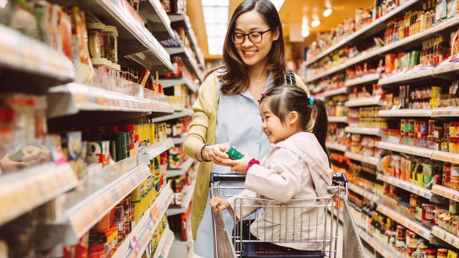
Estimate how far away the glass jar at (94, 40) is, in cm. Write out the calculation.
Opposite edges: (95, 22), (95, 57)
True size: about 12.2 cm
Size in the image = 57 - 22 = 35 px
Focal length: about 360 px
Distance from the camera = focal length * true size / size in the image = 360 * 12.2 / 35 = 125.5 cm
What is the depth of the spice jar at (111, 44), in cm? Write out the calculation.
Opposite edges: (112, 25), (112, 62)
True size: about 14.1 cm
Size in the image = 62 - 25 = 37 px
Distance from the camera = focal length * true size / size in the image = 360 * 14.1 / 37 = 137.2 cm
